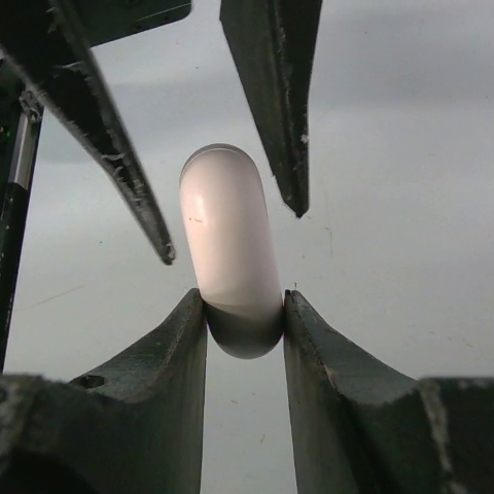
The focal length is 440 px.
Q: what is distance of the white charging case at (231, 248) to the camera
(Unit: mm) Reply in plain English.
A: The white charging case at (231, 248) sits 120 millimetres from the camera.
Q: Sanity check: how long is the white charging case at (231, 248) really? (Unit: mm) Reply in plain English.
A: Along its longest axis, the white charging case at (231, 248) measures 63 millimetres.
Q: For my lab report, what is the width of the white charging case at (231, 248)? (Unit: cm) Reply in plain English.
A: Width-wise, the white charging case at (231, 248) comes in at 2.3 centimetres.
